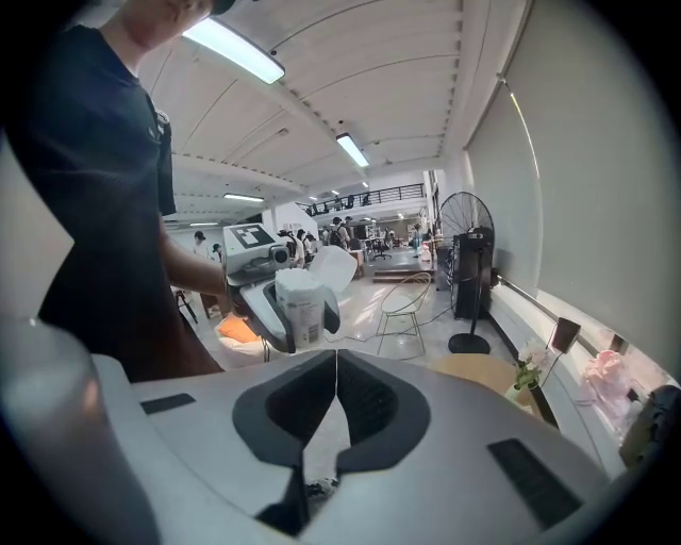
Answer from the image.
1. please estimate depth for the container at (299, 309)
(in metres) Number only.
0.13
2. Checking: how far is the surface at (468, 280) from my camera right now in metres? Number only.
1.64
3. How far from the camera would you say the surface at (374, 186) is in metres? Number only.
4.52
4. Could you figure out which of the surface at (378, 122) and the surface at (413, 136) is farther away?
surface at (413, 136)
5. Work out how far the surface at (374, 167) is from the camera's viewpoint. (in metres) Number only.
3.55
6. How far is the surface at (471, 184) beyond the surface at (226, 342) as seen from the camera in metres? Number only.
0.87
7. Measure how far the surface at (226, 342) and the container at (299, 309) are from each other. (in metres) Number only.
1.64
